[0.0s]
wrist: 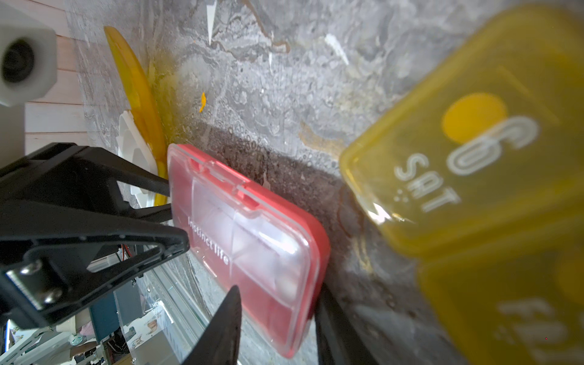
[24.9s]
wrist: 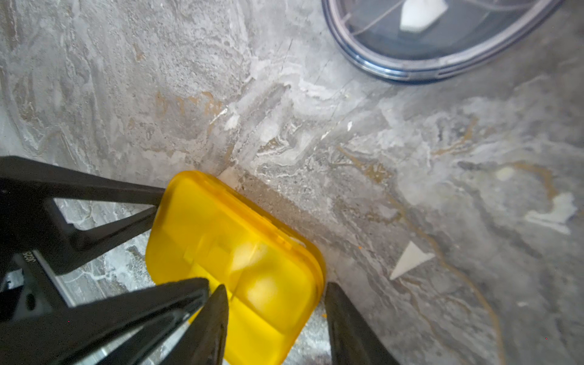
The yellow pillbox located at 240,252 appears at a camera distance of 101 mm.
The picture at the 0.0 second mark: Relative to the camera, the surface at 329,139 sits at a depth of 81 mm.
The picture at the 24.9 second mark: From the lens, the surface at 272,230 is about 101 mm away.
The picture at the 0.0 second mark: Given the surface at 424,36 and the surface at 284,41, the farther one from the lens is the surface at 284,41.
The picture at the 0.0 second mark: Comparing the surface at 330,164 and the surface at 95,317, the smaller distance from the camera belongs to the surface at 330,164.
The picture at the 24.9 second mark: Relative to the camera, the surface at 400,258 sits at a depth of 91 mm.
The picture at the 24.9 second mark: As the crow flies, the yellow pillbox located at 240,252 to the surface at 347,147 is 70 mm.
